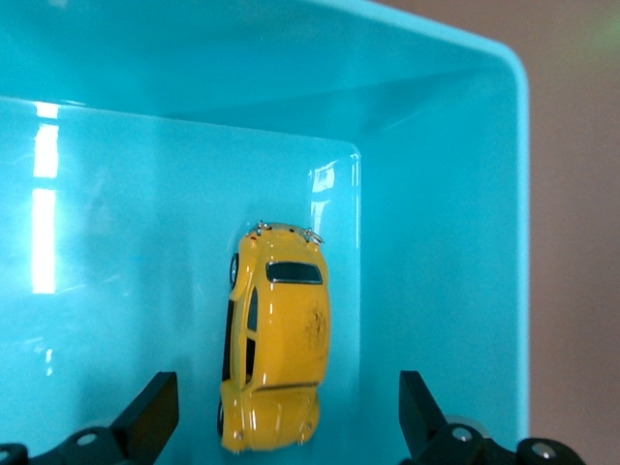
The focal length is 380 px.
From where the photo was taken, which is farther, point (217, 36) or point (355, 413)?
point (355, 413)

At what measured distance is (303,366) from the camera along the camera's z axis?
6.01 inches

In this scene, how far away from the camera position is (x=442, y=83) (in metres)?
0.141

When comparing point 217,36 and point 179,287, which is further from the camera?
point 179,287

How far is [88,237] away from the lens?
0.154 m

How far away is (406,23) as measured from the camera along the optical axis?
10.8cm

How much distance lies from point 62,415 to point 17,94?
0.129 m

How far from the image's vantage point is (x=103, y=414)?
0.158m

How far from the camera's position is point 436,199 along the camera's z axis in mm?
158

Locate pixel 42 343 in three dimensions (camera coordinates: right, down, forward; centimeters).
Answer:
(-10.9, 4.3, 15.0)

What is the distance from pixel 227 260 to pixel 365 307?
3.10 inches

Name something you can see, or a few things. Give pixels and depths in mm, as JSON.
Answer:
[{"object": "car", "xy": [275, 334], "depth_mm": 148}]

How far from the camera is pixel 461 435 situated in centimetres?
10.2

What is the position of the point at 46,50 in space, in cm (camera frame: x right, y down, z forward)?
(-8.5, -6.0, 11.9)

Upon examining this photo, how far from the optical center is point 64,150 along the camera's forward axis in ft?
0.496

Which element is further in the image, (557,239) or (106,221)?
(557,239)

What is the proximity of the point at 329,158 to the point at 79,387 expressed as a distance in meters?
0.154

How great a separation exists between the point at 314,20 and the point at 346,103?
55 mm
